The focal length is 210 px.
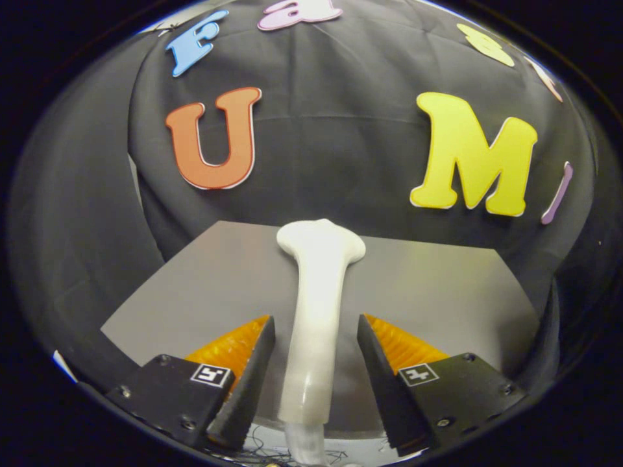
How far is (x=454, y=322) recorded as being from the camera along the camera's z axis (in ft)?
0.48

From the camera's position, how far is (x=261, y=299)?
0.18 m

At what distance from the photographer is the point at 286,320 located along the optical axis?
159mm

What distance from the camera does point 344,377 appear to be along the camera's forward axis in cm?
11.2

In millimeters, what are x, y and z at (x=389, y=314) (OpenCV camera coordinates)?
(68, 80, 164)

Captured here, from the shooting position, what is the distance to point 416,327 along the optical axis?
147 millimetres

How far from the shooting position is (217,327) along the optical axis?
14.6cm

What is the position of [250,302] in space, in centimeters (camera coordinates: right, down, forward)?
(-5.6, 7.0, 17.6)

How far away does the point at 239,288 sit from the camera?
0.19 m

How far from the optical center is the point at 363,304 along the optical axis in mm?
176

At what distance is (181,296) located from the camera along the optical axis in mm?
174
